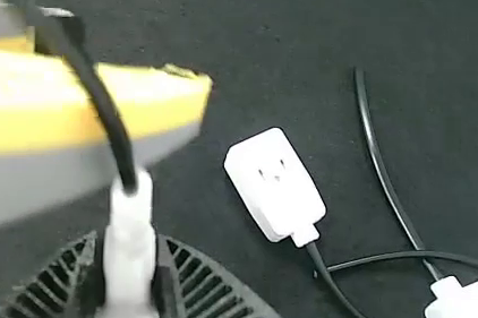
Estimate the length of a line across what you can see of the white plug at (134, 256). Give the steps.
True size: about 1.3 cm
Endpoints: (103, 256), (155, 256)
Size in pixels = 155 - 103 = 52 px
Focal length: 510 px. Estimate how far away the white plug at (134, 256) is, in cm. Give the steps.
Distance from the camera = focal length * true size / size in pixels = 510 * 1.3 / 52 = 12.8 cm
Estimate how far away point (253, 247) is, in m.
0.23
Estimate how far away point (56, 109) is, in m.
0.07
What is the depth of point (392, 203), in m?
0.24
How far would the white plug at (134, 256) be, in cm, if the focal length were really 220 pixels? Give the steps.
Distance from the camera = focal length * true size / size in pixels = 220 * 1.3 / 52 = 5.5 cm
